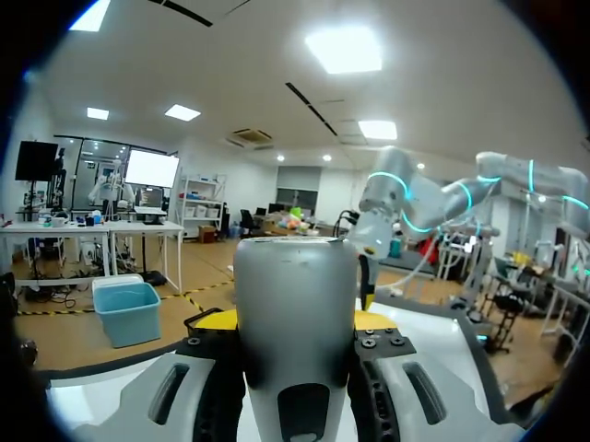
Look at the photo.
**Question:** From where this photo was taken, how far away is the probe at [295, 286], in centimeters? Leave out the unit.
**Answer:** 6.7

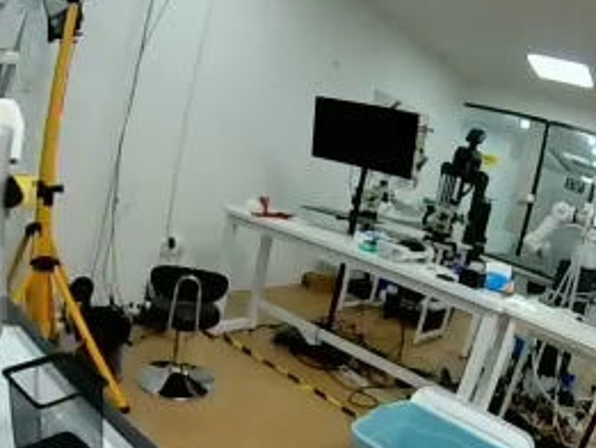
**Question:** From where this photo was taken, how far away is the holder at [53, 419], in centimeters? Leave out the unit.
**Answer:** 33.8

